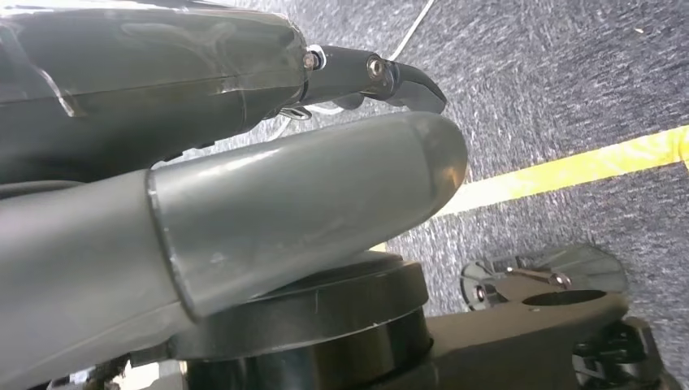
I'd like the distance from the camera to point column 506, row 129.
23.4 inches.
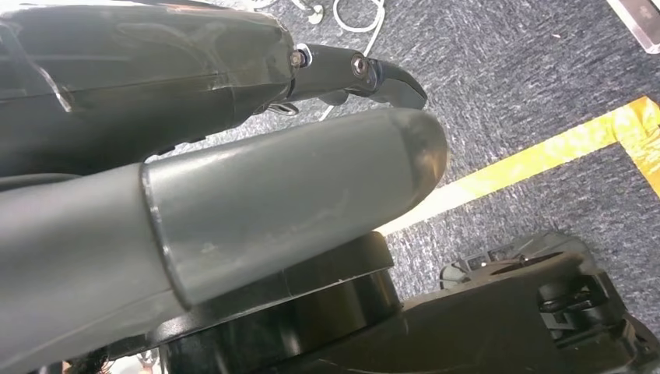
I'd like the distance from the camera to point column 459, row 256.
24.2 inches.
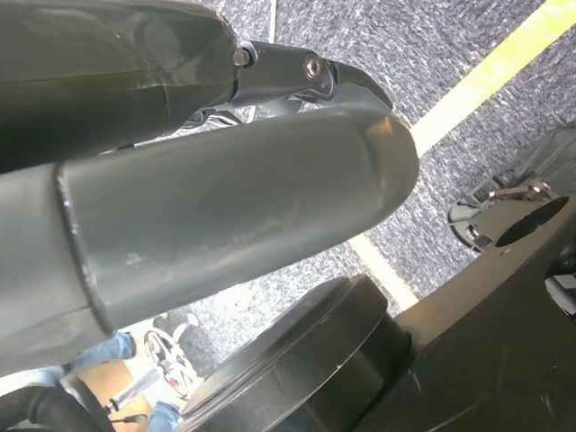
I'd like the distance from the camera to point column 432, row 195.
25.9 inches.
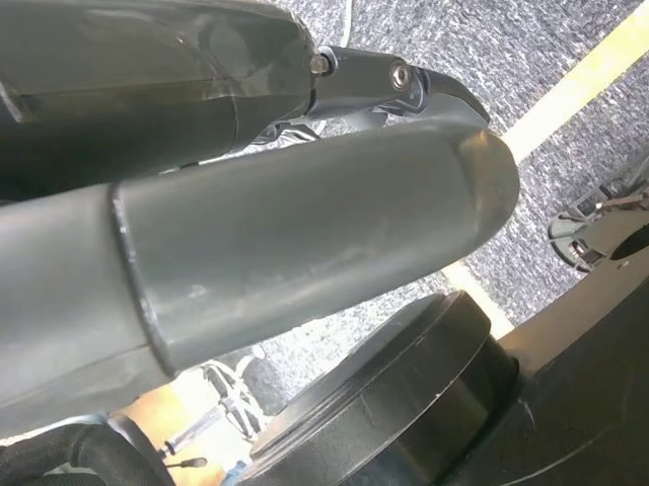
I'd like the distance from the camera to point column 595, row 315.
6.3 inches.
